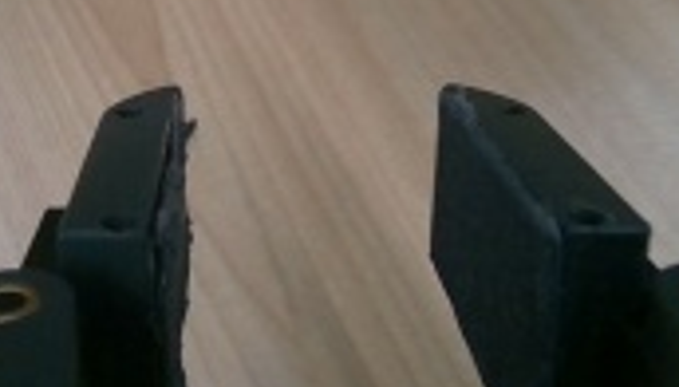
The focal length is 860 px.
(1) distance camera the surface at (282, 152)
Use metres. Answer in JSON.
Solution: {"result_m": 0.158}
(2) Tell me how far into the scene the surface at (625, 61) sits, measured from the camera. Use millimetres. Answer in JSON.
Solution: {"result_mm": 159}
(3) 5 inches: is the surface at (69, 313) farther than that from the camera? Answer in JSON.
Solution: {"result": false}
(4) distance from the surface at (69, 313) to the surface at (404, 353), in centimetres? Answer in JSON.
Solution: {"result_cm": 8.8}
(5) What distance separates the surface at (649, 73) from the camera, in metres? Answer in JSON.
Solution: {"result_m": 0.159}
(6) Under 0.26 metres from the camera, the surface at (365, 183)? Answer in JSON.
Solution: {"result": true}
